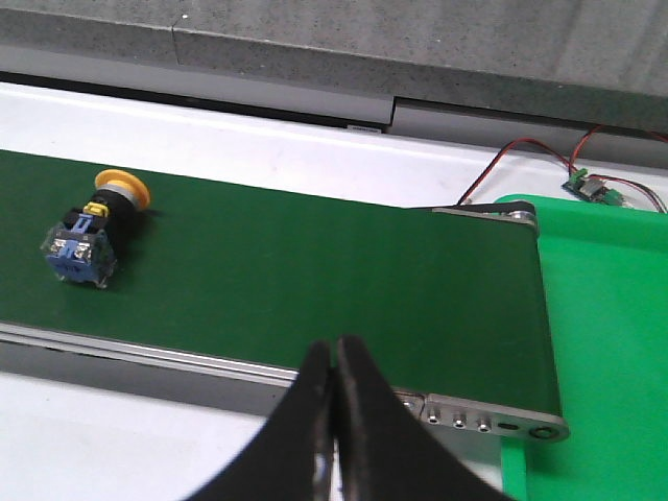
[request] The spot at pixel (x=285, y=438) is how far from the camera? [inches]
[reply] Depth: 3 inches.
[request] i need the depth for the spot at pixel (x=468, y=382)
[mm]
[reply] Around 298 millimetres.
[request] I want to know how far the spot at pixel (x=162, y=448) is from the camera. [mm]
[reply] Maybe 333 millimetres.
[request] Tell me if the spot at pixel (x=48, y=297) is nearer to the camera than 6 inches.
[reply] No
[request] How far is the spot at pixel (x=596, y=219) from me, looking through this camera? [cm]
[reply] Its depth is about 46 centimetres.
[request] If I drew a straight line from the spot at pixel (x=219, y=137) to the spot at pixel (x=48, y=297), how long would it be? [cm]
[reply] roughly 28 centimetres
